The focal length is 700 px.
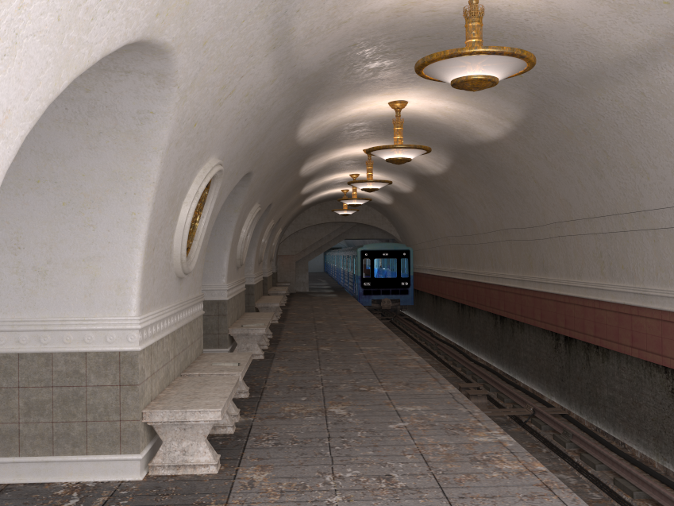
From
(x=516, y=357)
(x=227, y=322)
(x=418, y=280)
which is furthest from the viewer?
(x=418, y=280)

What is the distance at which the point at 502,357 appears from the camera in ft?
52.3

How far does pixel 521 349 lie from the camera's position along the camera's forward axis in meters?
14.5

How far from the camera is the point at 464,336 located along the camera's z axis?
64.5ft

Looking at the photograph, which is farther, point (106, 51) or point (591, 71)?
point (591, 71)

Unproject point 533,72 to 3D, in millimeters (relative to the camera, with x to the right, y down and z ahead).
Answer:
(2279, -2086, 8145)

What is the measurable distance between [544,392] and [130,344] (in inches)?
382

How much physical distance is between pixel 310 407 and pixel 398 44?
409cm

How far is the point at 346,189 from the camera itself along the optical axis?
25192 millimetres

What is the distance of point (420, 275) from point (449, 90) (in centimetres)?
1705

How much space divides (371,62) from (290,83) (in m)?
1.32

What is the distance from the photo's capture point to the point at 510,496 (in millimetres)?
4858

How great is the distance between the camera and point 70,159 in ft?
16.4

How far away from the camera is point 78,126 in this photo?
4.78 m

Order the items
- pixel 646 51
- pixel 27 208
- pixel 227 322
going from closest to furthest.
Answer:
1. pixel 27 208
2. pixel 646 51
3. pixel 227 322

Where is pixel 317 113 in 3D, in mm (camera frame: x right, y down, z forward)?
(-280, -1962, 9937)

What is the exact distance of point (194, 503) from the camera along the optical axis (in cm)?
480

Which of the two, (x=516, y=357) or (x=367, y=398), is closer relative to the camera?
(x=367, y=398)

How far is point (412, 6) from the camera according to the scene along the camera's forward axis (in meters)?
6.50

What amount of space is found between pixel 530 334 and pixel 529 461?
852cm

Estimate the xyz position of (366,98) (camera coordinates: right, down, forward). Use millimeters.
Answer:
(428, -2243, 10249)

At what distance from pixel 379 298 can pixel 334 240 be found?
6.16 metres
